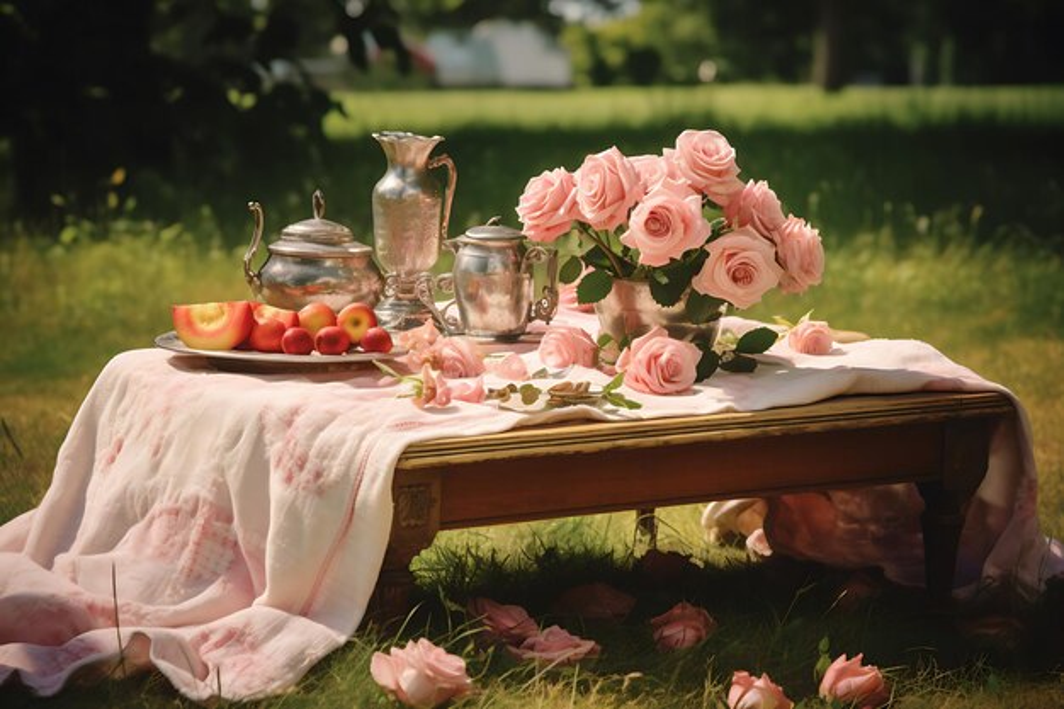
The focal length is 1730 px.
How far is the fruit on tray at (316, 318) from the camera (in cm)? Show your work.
Edges: (299, 325), (333, 310)
True span ≈ 8.8 cm
Apparent span = sqrt((333 - 299)^2 + (325 - 310)^2) = 37 px
Distance = focal length * true span / apparent span = 1730 * 8.8 / 37 = 411.5 cm
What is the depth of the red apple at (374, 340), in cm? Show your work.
Edges: (359, 342), (393, 342)
True span ≈ 7.8 cm
Apparent span = 393 - 359 = 34 px
Distance = focal length * true span / apparent span = 1730 * 7.8 / 34 = 396.9 cm
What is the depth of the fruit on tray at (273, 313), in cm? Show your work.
Edges: (252, 311), (298, 321)
True span ≈ 10.9 cm
Apparent span = sqrt((298 - 252)^2 + (321 - 311)^2) = 47 px
Distance = focal length * true span / apparent span = 1730 * 10.9 / 47 = 401.2 cm
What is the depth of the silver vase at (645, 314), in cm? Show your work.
Edges: (597, 316), (721, 319)
True span ≈ 29.1 cm
Apparent span = sqrt((721 - 597)^2 + (319 - 316)^2) = 124 px
Distance = focal length * true span / apparent span = 1730 * 29.1 / 124 = 406.0 cm
